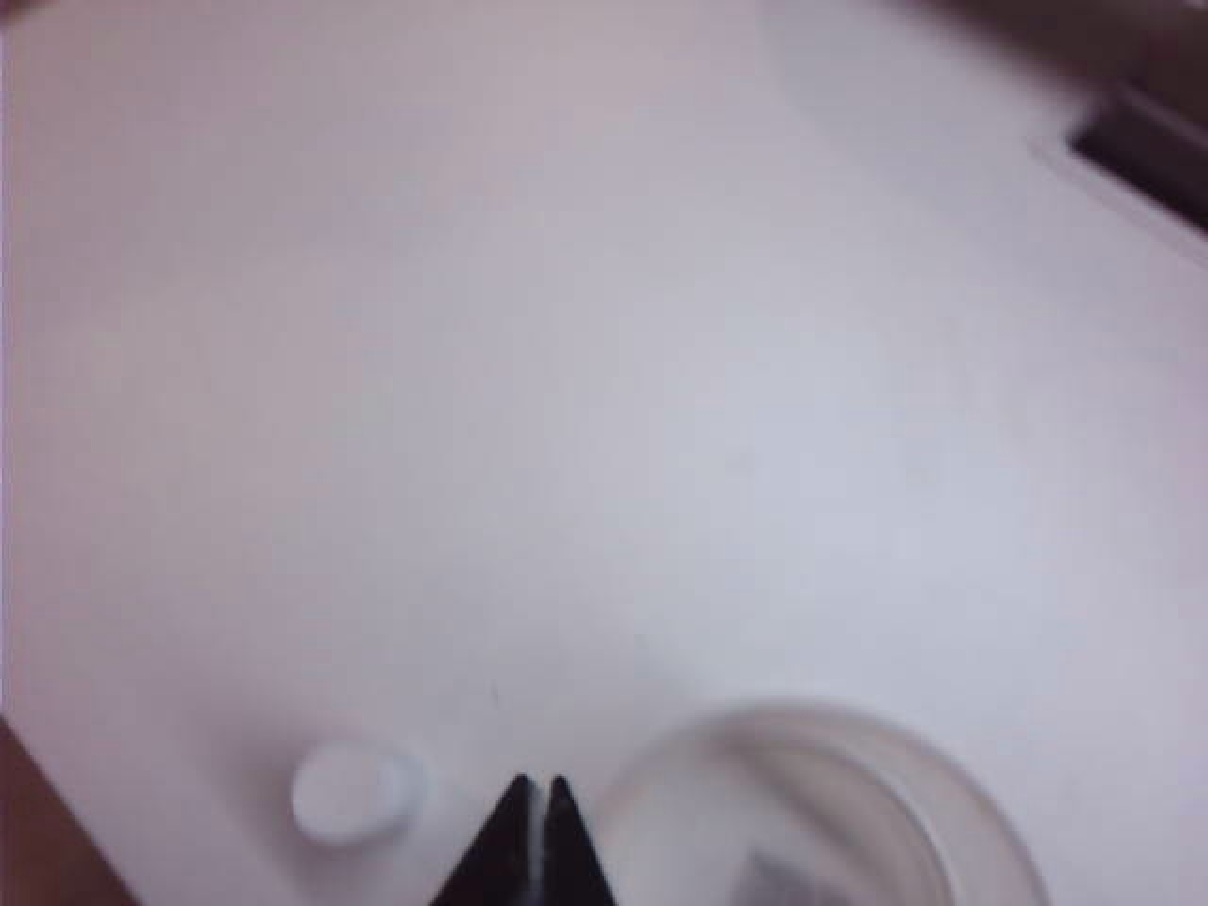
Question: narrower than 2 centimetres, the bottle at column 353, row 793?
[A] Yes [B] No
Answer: B

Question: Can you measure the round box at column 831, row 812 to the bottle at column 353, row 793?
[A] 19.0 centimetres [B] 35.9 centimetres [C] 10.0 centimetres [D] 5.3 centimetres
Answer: A

